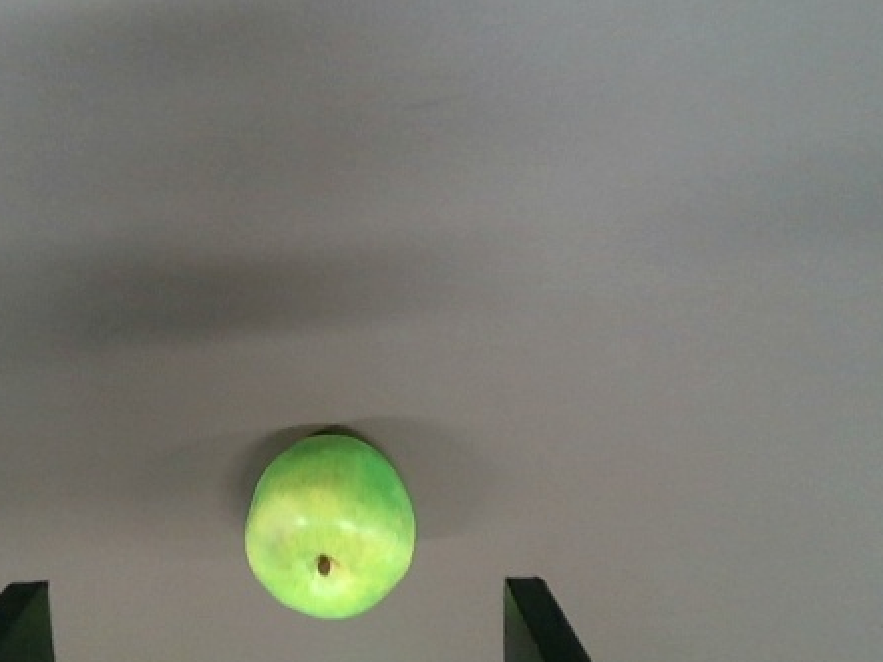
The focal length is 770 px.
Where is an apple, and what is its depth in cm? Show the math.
Position in the image: (331, 529)
Edge pixels: (267, 589), (391, 466)
Size in the image = √((391 - 267)² + (589 - 466)²) = 175 px
Real size ≈ 8.2 cm
Depth = focal length · real size / size in the image = 770 · 8.2 / 175 = 36.1 cm
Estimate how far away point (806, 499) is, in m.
0.41
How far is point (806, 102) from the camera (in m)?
0.31
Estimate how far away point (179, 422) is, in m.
0.39
